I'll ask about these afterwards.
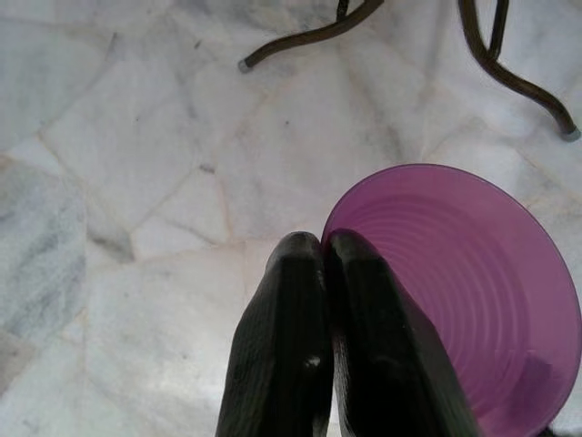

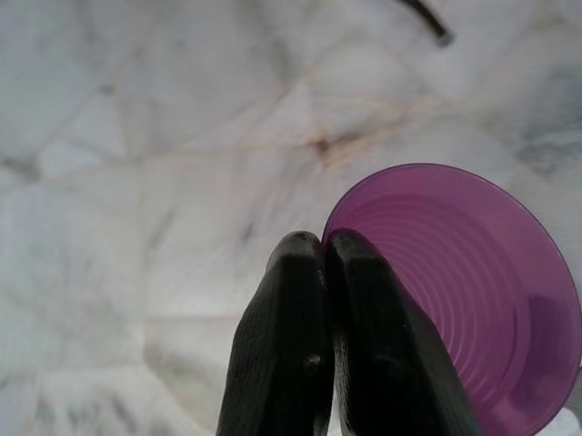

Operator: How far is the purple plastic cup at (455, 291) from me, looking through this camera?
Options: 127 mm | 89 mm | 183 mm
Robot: 127 mm
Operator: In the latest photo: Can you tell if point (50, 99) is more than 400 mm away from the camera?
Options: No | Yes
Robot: Yes
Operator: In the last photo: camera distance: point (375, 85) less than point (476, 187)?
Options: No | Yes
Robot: No
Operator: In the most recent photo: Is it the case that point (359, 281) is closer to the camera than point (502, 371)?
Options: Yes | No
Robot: Yes
